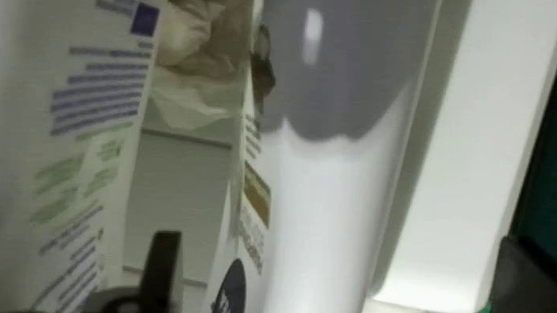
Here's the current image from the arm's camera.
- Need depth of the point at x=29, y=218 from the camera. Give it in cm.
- 12 centimetres.
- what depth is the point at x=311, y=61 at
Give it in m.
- 0.15 metres.
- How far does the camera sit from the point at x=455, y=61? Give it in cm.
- 18 centimetres.
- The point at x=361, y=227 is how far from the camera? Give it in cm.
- 15 centimetres.
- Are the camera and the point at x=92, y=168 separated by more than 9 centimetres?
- Yes.
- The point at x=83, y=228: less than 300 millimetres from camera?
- Yes.
